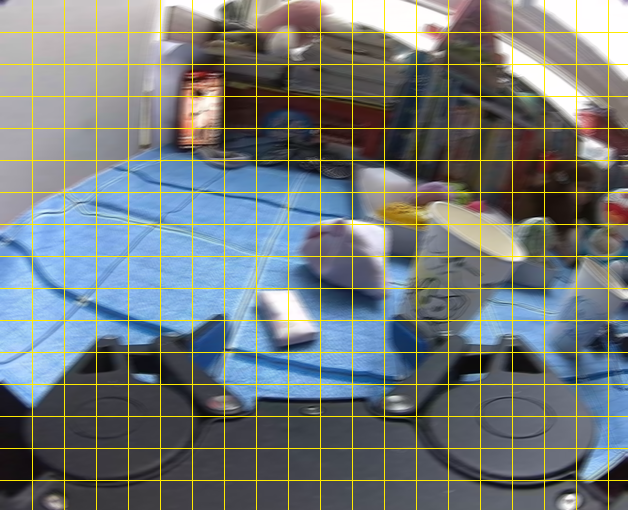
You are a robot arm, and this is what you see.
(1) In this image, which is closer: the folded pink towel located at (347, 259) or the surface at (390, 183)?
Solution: folded pink towel located at (347, 259)
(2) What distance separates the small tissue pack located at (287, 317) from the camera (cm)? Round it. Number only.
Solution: 18
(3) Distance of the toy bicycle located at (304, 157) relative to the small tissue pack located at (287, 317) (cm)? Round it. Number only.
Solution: 39
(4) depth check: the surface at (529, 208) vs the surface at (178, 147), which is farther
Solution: surface at (529, 208)
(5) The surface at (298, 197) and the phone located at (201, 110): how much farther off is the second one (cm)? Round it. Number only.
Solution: 10
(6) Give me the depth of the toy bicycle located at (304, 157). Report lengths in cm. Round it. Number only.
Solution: 51
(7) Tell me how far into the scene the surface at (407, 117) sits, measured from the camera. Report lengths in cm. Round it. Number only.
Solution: 53
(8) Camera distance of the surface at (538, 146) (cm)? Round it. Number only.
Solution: 54
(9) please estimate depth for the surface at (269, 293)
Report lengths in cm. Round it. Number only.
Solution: 19
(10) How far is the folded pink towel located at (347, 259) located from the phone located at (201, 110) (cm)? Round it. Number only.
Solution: 44
